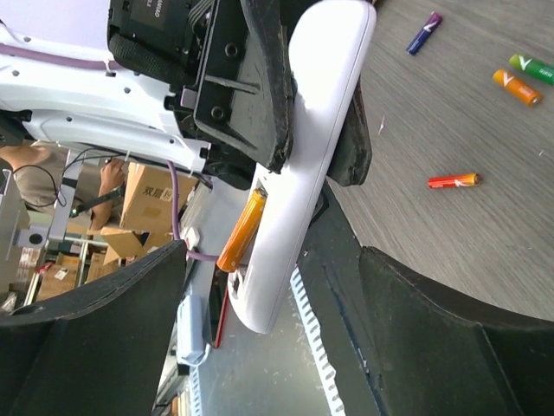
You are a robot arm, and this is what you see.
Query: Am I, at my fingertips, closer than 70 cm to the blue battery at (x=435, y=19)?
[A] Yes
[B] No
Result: A
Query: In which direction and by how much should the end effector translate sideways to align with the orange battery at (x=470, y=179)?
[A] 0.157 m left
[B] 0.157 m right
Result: B
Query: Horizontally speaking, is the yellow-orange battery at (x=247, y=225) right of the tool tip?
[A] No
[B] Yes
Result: A
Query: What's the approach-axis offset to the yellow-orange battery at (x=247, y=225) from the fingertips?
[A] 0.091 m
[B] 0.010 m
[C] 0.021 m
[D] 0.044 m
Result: B
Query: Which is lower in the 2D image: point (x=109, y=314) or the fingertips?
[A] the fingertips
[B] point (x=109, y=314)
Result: B
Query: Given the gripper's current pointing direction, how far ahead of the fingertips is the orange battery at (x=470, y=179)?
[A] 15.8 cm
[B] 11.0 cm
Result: B
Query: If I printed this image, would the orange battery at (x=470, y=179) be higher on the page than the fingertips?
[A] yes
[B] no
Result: A
